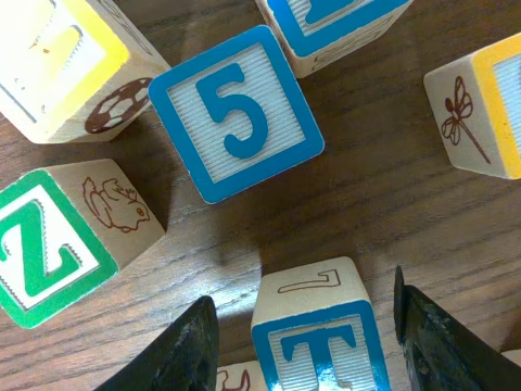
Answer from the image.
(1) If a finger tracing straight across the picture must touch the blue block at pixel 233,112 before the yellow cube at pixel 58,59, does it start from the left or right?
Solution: right
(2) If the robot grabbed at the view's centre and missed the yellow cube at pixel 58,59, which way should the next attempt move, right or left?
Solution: left
